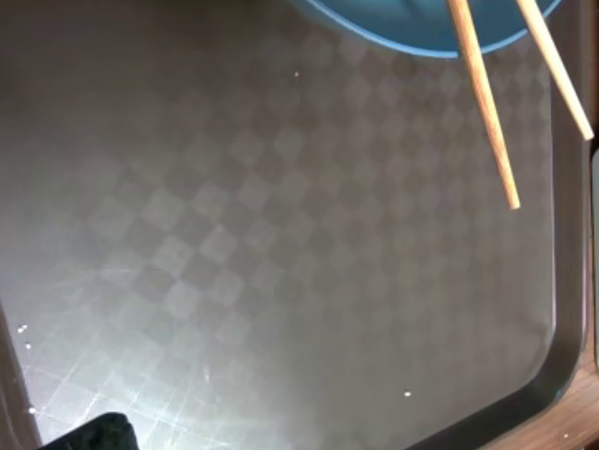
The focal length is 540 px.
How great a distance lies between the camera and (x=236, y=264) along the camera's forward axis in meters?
0.221

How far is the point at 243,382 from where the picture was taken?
228 millimetres

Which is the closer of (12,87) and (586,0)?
(12,87)

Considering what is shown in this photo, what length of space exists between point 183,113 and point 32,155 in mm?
50

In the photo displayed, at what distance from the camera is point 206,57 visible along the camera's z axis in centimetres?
20.7

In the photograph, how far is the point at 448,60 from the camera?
0.834ft

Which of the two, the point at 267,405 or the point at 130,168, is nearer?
the point at 130,168

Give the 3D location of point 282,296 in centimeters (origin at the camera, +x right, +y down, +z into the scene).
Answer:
(-0.6, 3.0, 23.1)

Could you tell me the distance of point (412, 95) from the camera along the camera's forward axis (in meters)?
0.248

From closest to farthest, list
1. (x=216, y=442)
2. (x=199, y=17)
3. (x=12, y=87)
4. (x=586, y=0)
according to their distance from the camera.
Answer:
(x=12, y=87), (x=199, y=17), (x=216, y=442), (x=586, y=0)

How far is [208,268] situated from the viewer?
216 millimetres

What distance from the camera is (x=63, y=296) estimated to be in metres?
0.196

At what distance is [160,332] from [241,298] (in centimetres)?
3.3

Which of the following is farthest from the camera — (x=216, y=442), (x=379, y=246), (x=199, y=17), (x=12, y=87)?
(x=379, y=246)

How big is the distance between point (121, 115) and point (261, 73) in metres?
0.054

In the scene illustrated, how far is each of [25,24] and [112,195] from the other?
2.26 inches

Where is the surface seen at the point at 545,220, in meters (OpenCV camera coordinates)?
(0.143, -0.003, 0.298)

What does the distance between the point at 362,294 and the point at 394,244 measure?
2.8 centimetres

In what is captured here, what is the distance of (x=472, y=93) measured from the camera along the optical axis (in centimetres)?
26.3

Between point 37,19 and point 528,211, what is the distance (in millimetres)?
242

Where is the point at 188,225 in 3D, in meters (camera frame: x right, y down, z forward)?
(-0.041, 0.000, 0.211)

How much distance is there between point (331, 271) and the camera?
0.788ft

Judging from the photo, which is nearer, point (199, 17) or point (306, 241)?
point (199, 17)
